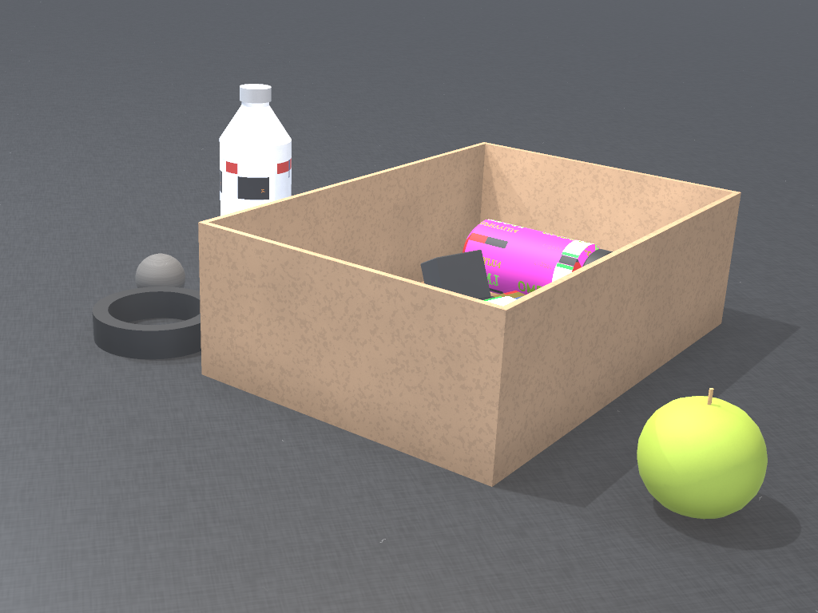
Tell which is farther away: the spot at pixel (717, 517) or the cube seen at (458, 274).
The cube seen at (458, 274).

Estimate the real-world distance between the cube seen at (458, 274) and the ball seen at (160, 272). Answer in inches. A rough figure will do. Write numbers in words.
Ten inches.

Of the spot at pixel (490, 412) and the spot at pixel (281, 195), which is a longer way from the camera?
The spot at pixel (281, 195).

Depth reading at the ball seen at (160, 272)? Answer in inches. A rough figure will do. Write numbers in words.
Thirty-nine inches.

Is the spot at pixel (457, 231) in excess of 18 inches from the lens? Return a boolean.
True

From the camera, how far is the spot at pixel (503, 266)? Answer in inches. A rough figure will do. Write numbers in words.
Thirty-nine inches.

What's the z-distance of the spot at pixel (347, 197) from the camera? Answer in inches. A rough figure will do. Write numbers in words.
Thirty-seven inches.

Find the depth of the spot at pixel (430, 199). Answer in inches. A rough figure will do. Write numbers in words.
Forty-one inches.

